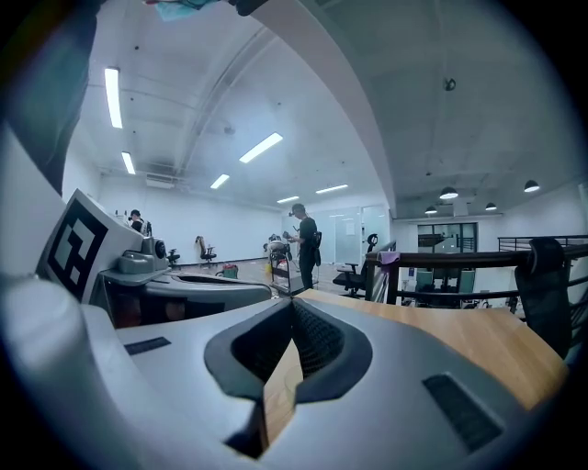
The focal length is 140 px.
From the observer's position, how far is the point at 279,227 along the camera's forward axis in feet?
22.694

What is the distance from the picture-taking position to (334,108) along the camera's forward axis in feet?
6.974

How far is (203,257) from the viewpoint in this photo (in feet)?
15.629

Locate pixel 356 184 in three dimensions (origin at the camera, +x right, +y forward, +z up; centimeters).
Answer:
(244.2, 500.3, 188.4)

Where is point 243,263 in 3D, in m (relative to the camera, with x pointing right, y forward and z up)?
(-2.177, 5.669, -1.374)

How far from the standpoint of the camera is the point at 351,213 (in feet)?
17.322

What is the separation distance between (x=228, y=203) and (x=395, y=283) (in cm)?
612.4

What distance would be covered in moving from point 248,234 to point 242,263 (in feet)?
4.367

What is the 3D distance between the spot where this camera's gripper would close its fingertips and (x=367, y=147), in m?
1.892

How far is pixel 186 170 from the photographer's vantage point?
3684 millimetres

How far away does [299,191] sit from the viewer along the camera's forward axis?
232.59 inches

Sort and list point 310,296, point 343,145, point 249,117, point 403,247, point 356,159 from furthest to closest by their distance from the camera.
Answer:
point 403,247, point 356,159, point 343,145, point 249,117, point 310,296

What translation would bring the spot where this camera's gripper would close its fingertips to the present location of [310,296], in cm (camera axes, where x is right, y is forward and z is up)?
(11.0, 71.5, -35.7)

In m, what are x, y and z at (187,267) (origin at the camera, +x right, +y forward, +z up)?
(-4.038, 4.399, -1.350)

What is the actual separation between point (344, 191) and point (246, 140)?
4.075 m

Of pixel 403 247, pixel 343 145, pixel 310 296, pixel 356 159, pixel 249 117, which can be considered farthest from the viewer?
pixel 403 247

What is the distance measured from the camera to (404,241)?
4922mm

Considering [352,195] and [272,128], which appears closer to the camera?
[272,128]

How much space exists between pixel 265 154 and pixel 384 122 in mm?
3102

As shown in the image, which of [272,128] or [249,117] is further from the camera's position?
[272,128]

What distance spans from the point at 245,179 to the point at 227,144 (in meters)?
1.938

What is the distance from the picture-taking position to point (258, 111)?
7.223 feet

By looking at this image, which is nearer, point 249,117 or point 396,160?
point 249,117

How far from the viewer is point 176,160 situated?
313.6 centimetres

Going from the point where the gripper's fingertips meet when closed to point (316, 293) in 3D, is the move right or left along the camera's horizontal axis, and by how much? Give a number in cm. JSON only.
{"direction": "right", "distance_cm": 15.4}

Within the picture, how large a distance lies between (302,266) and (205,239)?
4552mm

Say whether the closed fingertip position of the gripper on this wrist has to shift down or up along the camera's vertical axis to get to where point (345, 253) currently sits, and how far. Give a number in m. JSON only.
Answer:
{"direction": "down", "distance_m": 0.827}
